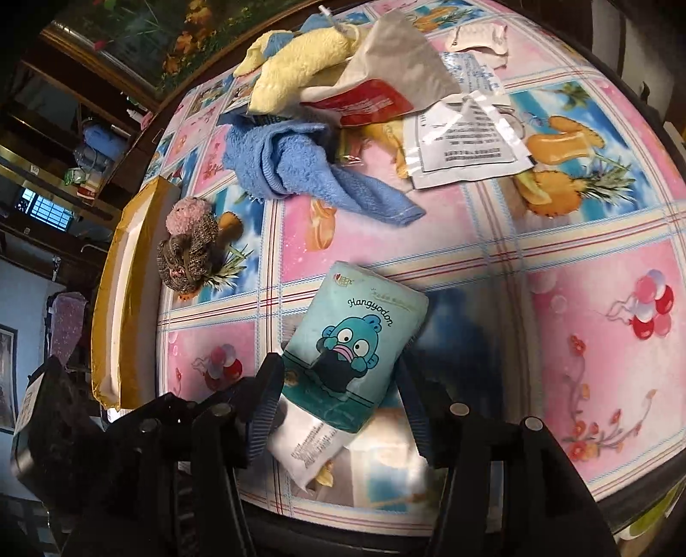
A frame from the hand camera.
Relative to the camera, pixel column 252, row 315 sits at a depth of 183 millimeters.
Relative to the camera, pixel column 412, row 257 sits at a depth of 144 millimeters.
Relative to the camera, pixel column 356, row 493 sits at a depth of 119 millimeters.
Relative to the camera, pixel column 142, row 154 sits at a depth of 1063 millimeters.
